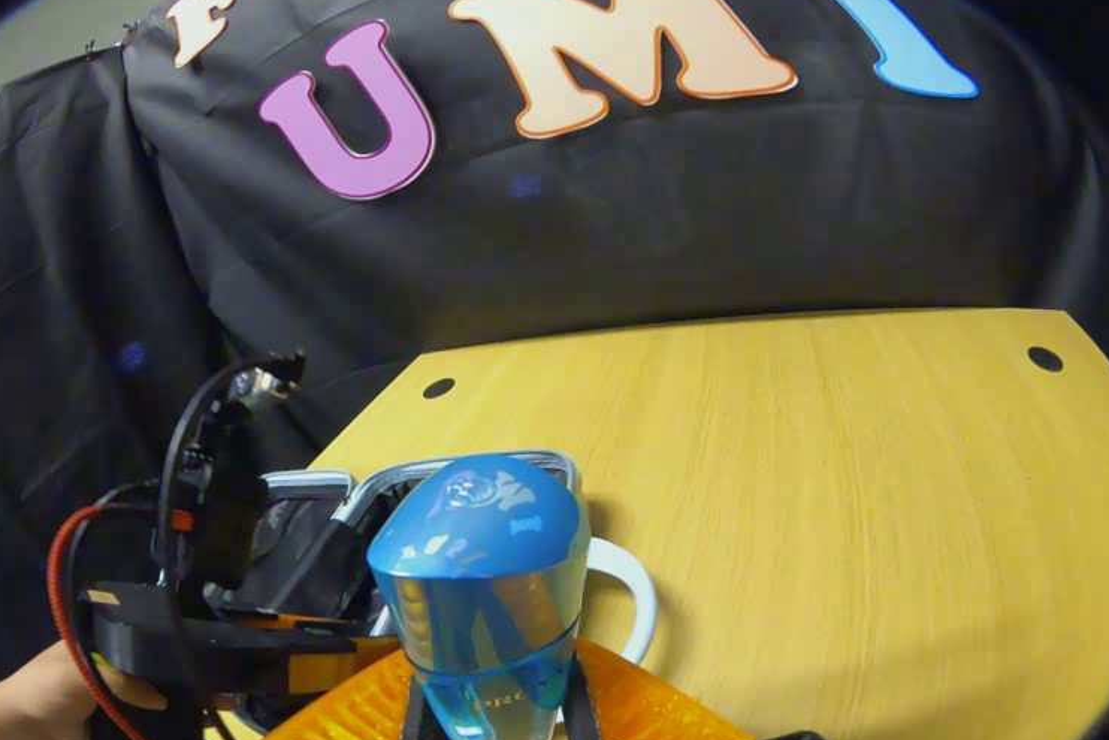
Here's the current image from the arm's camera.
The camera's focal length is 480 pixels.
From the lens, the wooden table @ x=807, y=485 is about 36 cm away.
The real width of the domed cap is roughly 4 cm.
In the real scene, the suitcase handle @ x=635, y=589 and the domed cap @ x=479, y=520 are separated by 25 cm, point to point.
